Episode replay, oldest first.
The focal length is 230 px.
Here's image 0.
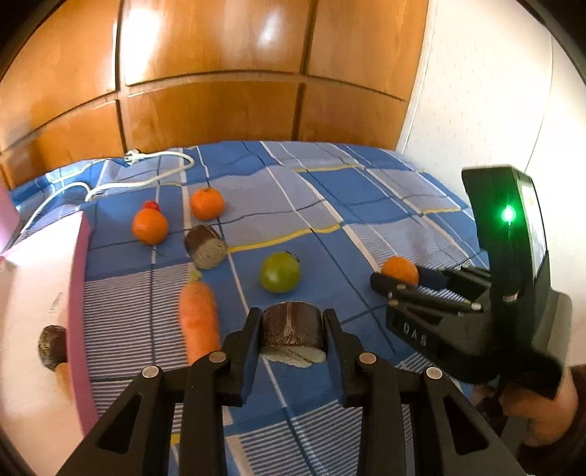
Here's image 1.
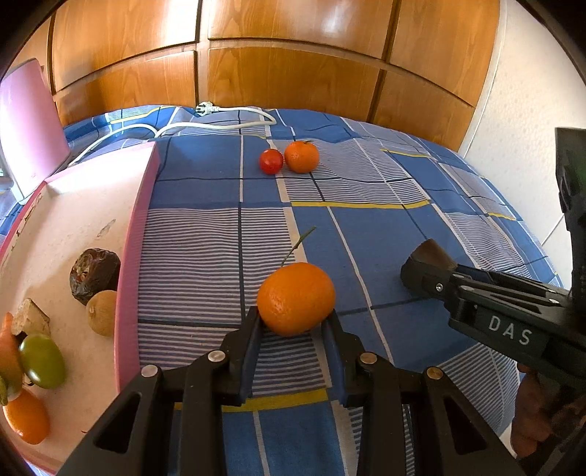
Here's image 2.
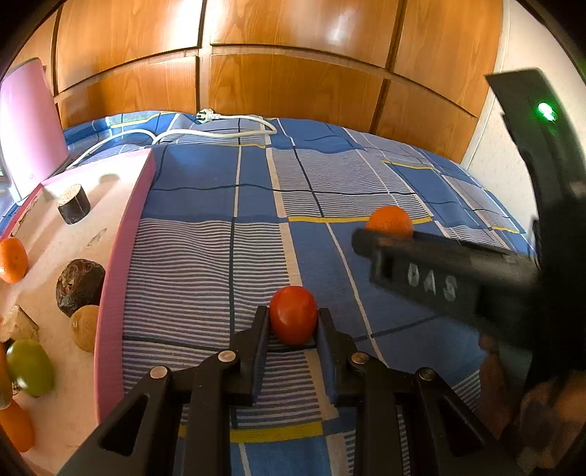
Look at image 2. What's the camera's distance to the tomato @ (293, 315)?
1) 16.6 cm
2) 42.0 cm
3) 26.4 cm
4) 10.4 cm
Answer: 4)
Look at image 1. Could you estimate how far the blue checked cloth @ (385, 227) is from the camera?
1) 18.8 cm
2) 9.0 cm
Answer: 1)
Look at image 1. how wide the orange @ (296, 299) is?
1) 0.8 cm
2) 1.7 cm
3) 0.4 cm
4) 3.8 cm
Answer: 4)
